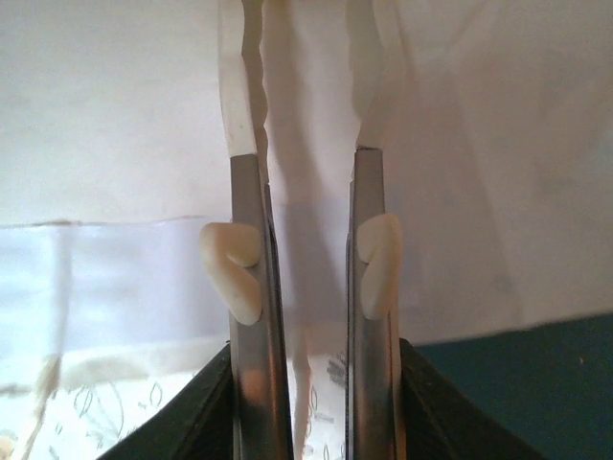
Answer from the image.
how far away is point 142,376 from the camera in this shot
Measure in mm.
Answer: About 157 mm.
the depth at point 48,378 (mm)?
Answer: Somewhere near 151 mm.
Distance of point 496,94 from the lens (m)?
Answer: 0.181 m or so.
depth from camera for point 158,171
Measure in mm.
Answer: 163 mm from the camera.
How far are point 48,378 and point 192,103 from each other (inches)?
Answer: ~5.1 in
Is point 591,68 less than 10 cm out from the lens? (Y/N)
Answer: N
